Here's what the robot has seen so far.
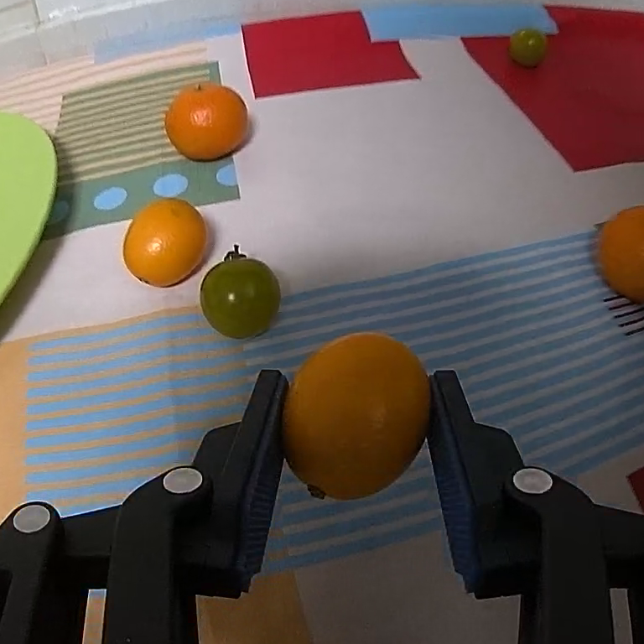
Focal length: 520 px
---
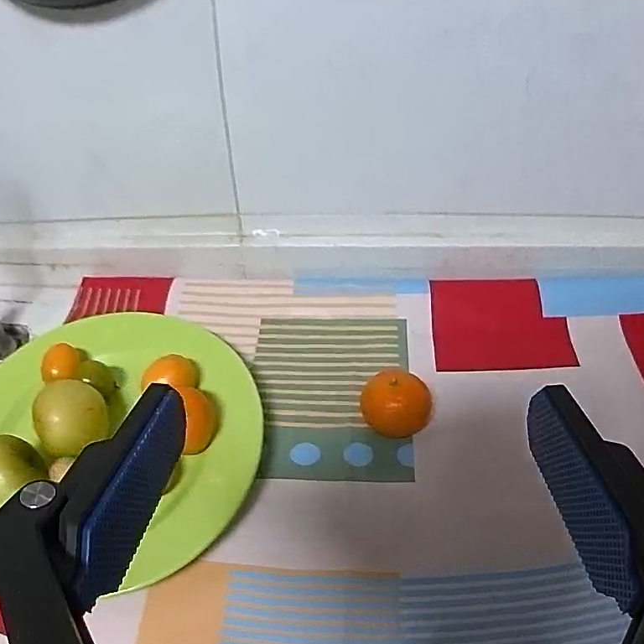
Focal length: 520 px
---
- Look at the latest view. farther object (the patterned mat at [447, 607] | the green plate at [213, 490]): green plate
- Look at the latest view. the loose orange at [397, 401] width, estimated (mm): 44
